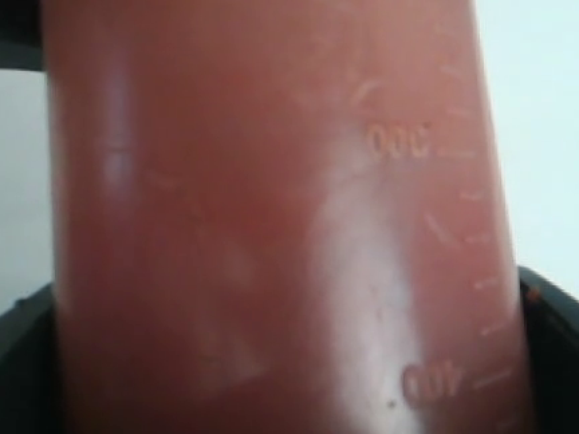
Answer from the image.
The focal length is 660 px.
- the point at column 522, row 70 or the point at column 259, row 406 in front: the point at column 259, row 406
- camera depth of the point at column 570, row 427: 0.067 m
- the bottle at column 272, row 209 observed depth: 0.072 m
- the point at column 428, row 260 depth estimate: 0.078 m
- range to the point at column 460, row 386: 0.079 m
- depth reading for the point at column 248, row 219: 0.073 m
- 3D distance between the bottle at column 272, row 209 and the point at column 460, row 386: 0.030 m
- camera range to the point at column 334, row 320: 0.073 m
